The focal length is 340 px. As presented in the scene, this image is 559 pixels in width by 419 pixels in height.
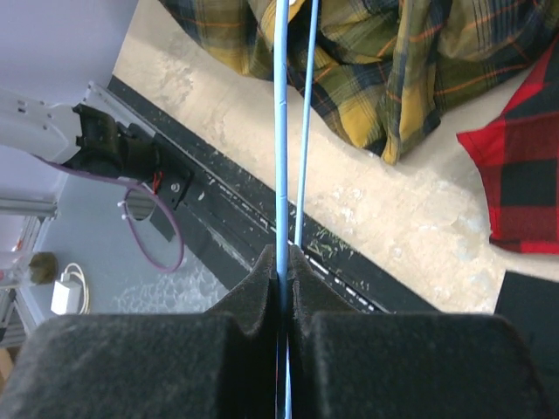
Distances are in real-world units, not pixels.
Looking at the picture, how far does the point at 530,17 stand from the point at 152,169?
499 millimetres

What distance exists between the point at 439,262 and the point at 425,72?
6.90 inches

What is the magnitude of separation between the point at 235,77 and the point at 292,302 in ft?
1.541

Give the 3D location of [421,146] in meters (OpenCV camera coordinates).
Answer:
(0.138, -0.069, 0.346)

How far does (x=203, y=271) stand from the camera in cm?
49.5

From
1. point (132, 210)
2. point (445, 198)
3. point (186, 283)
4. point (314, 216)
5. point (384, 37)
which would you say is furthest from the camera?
point (132, 210)

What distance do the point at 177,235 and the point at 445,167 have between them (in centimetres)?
38.0

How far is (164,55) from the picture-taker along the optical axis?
59.4 centimetres

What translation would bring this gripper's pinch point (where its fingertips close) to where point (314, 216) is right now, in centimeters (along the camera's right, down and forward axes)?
(3.6, -1.3, 26.3)

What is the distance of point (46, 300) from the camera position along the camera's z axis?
0.751 meters

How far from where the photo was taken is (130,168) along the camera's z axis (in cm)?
51.8

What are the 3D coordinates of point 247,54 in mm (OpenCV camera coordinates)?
(-42, -178, 381)

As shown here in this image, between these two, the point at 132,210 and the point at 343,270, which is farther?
the point at 132,210

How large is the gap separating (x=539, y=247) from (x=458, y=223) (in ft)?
0.223

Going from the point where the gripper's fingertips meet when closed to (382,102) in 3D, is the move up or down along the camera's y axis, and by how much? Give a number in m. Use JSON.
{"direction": "up", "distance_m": 0.120}

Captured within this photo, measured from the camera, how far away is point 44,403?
1.15 inches

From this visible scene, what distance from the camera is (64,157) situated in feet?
1.414

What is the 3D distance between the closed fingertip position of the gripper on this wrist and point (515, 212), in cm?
23.2

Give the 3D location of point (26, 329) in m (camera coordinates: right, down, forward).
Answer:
(-0.625, 0.279, 0.817)

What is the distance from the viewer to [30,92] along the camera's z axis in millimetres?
646

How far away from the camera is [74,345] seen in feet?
0.106

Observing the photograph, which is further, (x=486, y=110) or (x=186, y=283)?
(x=186, y=283)

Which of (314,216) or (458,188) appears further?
(314,216)

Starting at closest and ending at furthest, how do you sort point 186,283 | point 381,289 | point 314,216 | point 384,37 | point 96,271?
1. point 384,37
2. point 381,289
3. point 314,216
4. point 186,283
5. point 96,271

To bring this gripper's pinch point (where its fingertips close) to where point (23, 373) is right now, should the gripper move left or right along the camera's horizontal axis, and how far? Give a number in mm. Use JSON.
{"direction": "left", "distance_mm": 23}

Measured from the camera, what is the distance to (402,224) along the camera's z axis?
354mm

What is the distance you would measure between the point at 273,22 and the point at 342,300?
0.275 m
